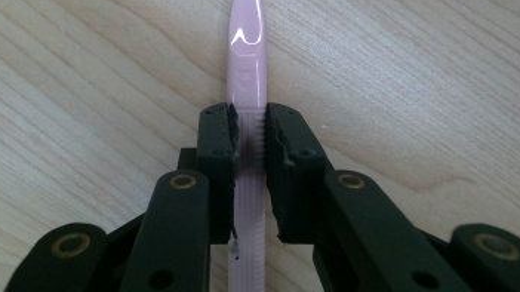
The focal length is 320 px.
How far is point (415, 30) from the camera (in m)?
0.102
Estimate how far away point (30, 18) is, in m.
0.113
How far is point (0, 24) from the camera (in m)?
0.114
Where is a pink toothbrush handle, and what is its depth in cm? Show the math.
Pixel: (246, 30)
Endpoints: (230, 22), (262, 22)
Size in pixels = 262 - 230 = 32 px
Physical size ≈ 1.0 cm
Distance from the camera = focal length × physical size / size in pixels = 320 × 1.0 / 32 = 10.0 cm
